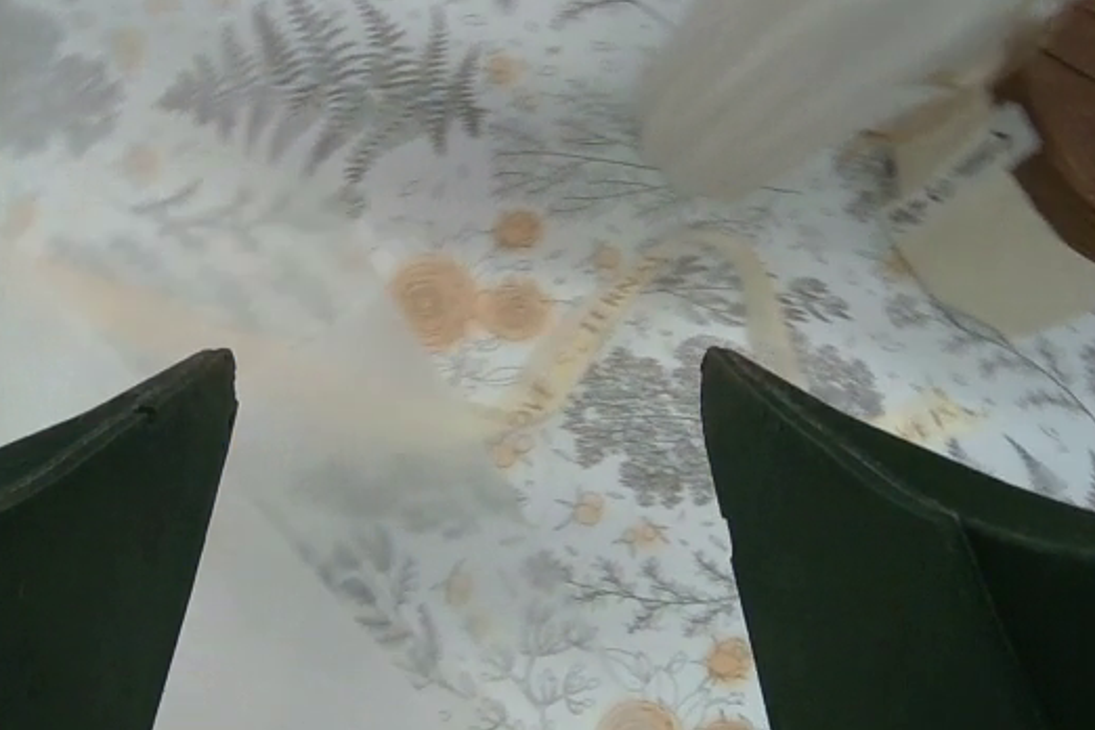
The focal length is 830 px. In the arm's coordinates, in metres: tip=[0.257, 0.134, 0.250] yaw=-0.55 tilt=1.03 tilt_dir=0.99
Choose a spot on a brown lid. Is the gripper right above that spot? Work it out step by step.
Brown lid: pixel (1081, 84)
Spot straight below the gripper: (447, 385)
Error right in the image ≈ 0.234 m
Error up in the image ≈ 0.110 m
Image right, in the arm's axes = (cos(yaw), sin(yaw)) = (cos(-0.55), sin(-0.55)) = (0.853, -0.523)
Image up, in the arm's axes = (-sin(yaw), cos(yaw)) = (0.523, 0.853)
Move = error right × image right + error up × image up = 0.234 × (0.853, -0.523) + 0.110 × (0.523, 0.853) = (0.257, -0.029) m
Goal = tip + move = (0.257, 0.134) + (0.257, -0.029) = (0.514, 0.105) m
Length of the move = √(0.257² + (-0.029)²) = 0.259 m
Lined up (within 0.02 m)? 0.259 ≥ 0.02, so no
